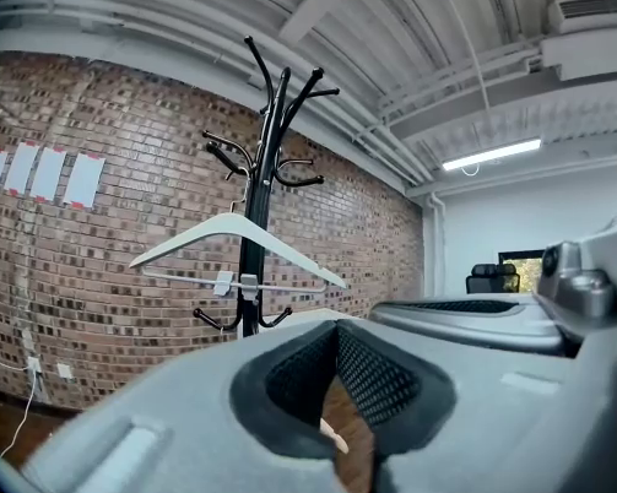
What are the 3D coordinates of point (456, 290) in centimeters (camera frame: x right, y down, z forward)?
(260.9, 84.0, 266.1)

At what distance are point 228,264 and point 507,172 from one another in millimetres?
3472

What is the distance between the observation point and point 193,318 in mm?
1091

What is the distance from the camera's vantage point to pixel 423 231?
3309mm

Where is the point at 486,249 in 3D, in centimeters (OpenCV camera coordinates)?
(297.9, 11.2, 230.1)

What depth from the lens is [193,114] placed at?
1.065 metres

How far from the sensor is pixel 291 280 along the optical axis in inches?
60.27

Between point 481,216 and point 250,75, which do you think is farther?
point 481,216

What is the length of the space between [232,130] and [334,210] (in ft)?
3.824

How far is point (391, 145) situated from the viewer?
193.3 cm

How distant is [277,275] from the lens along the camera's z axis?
1.463 metres

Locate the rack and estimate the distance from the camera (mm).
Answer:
(259, 156), 385 mm

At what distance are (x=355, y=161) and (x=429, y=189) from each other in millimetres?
1526

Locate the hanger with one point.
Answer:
[232,223]

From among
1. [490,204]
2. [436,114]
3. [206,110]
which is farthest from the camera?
[490,204]

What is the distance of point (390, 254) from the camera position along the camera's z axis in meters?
2.486

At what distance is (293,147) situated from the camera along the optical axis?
61.70 inches

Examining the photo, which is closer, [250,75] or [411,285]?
[250,75]

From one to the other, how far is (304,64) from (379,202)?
1.864 m
